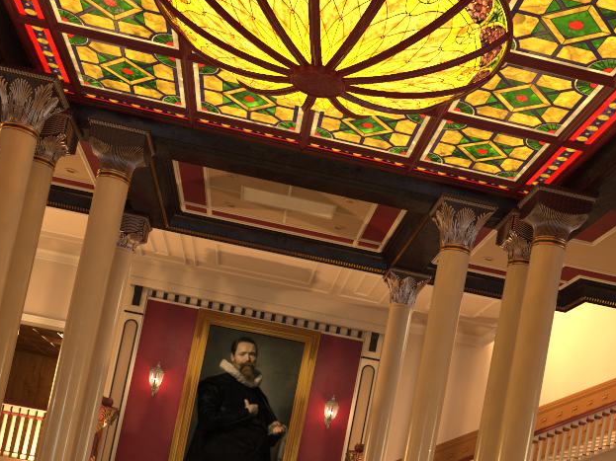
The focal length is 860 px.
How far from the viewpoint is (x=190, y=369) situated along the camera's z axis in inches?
681

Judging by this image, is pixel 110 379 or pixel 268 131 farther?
pixel 110 379

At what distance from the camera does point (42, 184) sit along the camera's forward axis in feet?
32.3

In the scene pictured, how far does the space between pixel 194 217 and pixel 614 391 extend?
10.3m

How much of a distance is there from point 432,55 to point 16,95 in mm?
4297

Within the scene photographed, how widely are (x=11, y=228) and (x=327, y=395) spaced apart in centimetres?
980

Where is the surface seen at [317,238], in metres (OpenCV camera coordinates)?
(0.14, 0.13, 13.47)

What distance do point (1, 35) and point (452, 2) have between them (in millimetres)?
4553

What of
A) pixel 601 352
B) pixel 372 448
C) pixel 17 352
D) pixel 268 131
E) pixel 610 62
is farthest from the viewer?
pixel 17 352

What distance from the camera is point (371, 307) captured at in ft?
57.7

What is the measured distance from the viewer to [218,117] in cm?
1000

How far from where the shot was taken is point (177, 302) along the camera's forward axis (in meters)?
17.7

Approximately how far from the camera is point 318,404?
1738 cm

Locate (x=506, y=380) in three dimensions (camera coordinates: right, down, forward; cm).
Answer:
(227, 167, 961)

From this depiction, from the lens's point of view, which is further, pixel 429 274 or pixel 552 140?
pixel 429 274

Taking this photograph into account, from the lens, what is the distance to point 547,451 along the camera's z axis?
13.9m

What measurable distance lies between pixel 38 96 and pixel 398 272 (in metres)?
5.94

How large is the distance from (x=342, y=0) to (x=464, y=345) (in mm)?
12626

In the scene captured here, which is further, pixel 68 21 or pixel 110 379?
pixel 110 379

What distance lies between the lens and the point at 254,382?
1737 cm

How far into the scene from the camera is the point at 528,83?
26.5 ft

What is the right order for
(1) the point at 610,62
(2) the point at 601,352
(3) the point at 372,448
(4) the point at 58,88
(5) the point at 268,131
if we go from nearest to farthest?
(1) the point at 610,62
(4) the point at 58,88
(5) the point at 268,131
(3) the point at 372,448
(2) the point at 601,352

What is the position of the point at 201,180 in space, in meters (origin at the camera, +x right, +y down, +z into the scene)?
(-1.45, -0.63, 12.08)
